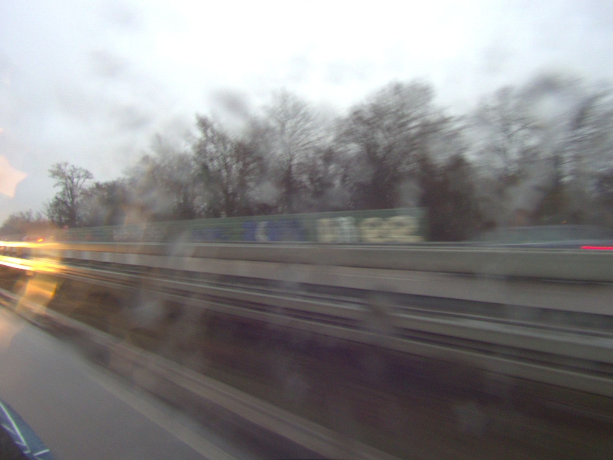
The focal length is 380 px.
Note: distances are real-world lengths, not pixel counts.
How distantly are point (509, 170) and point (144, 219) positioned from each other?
3813cm

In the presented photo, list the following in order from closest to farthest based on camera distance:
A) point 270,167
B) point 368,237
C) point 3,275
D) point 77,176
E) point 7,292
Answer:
point 7,292, point 3,275, point 368,237, point 270,167, point 77,176

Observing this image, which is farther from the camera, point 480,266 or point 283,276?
point 283,276

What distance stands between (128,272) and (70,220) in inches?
3145

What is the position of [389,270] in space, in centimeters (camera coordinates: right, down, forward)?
(74, 35, 339)

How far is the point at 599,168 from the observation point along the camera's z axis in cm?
2564

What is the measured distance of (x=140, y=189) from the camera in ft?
150

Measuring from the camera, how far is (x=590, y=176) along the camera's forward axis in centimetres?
2313

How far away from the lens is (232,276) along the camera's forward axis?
1164 cm

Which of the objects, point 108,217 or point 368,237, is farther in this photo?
point 108,217

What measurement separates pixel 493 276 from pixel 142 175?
4943 centimetres

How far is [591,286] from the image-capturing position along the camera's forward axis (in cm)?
246

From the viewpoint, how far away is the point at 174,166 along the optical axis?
1621 inches

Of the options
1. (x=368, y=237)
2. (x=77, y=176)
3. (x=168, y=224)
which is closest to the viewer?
(x=368, y=237)

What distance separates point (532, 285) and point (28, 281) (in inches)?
536

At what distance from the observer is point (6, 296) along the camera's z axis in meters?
9.40

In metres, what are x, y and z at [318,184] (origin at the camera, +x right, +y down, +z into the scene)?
(0.98, -3.62, 31.20)

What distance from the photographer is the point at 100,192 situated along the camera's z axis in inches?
2574

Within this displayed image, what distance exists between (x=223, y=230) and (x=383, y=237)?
51.1 feet

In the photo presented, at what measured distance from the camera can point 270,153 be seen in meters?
35.5

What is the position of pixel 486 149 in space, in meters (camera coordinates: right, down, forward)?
(15.63, -6.74, 32.78)

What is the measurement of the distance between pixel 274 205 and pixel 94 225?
4605cm

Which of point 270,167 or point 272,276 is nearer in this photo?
point 272,276
